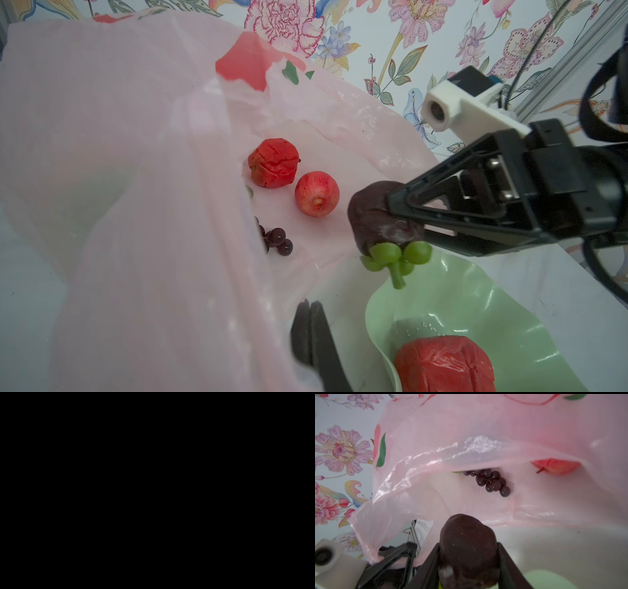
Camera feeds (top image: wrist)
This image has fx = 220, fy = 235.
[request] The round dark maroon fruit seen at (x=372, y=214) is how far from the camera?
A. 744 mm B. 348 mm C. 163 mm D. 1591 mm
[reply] C.
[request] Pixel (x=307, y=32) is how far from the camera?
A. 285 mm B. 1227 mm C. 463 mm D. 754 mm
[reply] C.
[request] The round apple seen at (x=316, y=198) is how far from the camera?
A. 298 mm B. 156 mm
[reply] A.
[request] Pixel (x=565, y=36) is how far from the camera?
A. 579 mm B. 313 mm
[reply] A.
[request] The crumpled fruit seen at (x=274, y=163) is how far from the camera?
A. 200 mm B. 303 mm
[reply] B.
